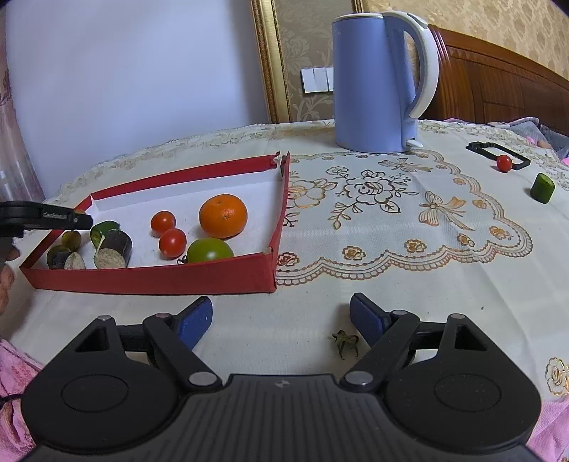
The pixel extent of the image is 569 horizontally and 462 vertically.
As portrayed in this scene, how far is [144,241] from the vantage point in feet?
0.87

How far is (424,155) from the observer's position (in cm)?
36.6

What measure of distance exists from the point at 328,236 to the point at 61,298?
27.9 cm

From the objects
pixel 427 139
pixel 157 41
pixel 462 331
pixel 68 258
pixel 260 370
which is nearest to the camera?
pixel 462 331

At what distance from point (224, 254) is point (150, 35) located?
41.55 inches

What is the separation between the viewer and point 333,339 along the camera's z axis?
0.482ft

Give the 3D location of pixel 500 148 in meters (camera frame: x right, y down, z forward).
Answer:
(0.442, -0.180, 0.379)

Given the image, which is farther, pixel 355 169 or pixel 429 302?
pixel 355 169

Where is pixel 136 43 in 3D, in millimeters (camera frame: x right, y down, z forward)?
(-567, -759, 713)

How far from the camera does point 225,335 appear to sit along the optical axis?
0.16 meters

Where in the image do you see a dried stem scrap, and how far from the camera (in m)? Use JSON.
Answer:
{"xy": [344, 342], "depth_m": 0.143}

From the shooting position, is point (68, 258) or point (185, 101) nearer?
point (68, 258)

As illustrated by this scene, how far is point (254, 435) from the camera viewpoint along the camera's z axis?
0.130 ft

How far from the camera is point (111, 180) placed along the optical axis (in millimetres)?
513

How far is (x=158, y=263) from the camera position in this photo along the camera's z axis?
9.04 inches

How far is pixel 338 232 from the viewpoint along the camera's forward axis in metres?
0.23

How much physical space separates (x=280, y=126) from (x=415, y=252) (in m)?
0.52

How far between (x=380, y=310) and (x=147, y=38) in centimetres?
115.0
